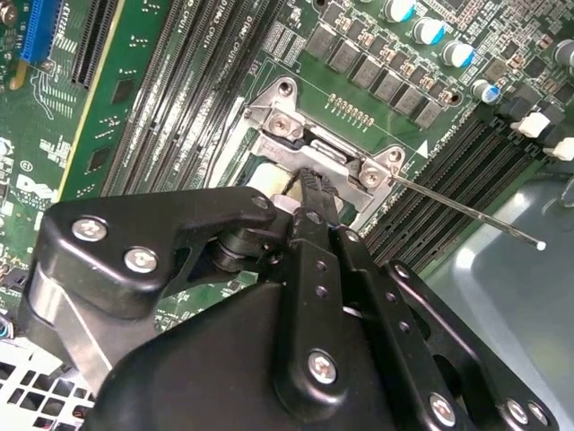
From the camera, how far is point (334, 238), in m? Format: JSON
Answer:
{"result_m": 0.123}
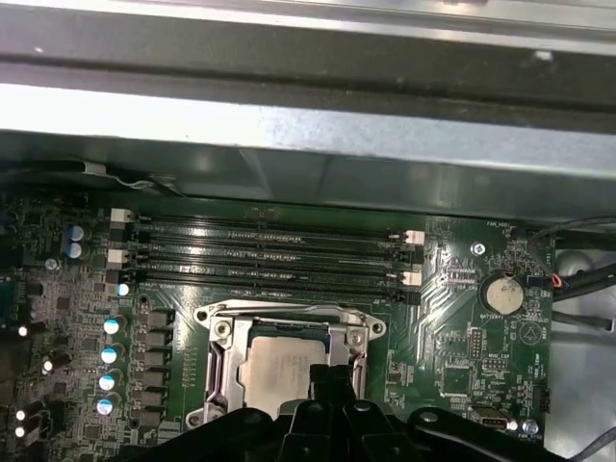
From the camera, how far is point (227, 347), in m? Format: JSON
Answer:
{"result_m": 0.201}
